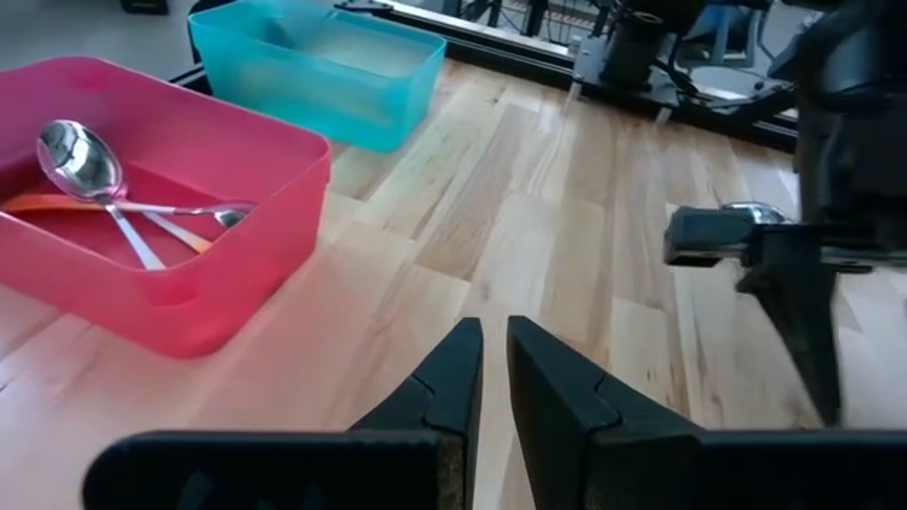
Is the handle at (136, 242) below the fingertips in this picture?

No.

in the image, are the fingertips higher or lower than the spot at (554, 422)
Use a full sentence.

In the image, the fingertips appear higher than the spot at (554, 422).

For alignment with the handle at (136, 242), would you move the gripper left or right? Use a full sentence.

For alignment with the handle at (136, 242), the direction of travel is left.

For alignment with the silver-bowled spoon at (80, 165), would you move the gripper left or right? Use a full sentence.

For alignment with the silver-bowled spoon at (80, 165), the direction of travel is left.

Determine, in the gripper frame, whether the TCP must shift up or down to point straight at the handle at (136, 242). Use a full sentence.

For pointing at the handle at (136, 242), the required vertical shift in the tool frame is down.

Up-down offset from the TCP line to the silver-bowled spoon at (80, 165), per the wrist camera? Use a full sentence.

Measured in the wrist cam image, the silver-bowled spoon at (80, 165)'s vertical distance from the end effector's aim line is 0.7 inches up.

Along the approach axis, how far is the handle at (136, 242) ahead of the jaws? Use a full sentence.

Ignoring sideways offset, the handle at (136, 242) is ahead of the fingertips along the gripper's axis by 5.4 inches.

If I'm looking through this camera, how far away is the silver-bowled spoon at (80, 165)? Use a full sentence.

The image puts the silver-bowled spoon at (80, 165) at a depth of 10.1 inches.

